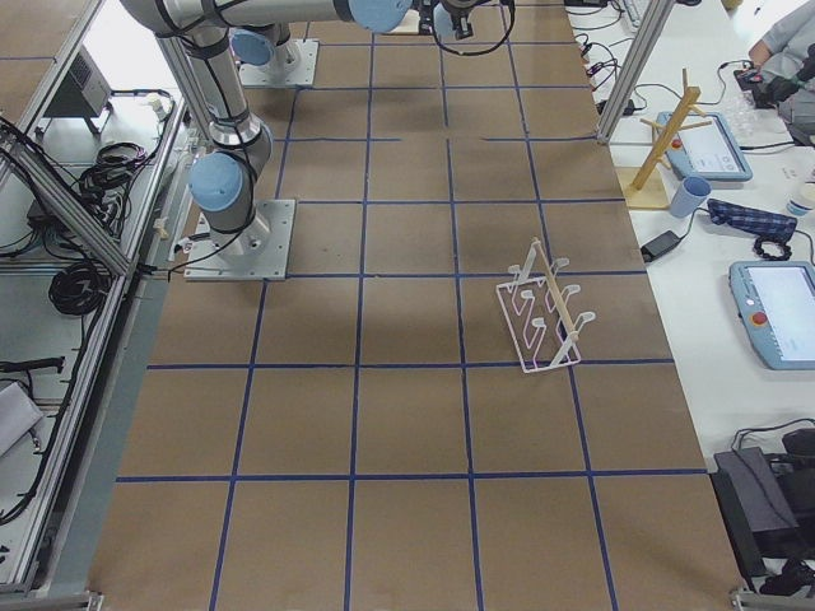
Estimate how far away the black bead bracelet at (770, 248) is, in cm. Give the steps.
Physical span ≈ 9.6 cm
Edges: (753, 248), (788, 248)
Span in pixels = 788 - 753 = 35 px
Focal length ≈ 470 px
Distance = focal length · physical span / span in pixels = 470 · 9.6 / 35 = 128.9 cm
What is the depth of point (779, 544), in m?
0.886
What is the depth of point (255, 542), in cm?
88.9
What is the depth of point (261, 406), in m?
1.019
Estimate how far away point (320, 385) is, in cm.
104.2
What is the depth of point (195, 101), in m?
1.262
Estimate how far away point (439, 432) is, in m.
0.991
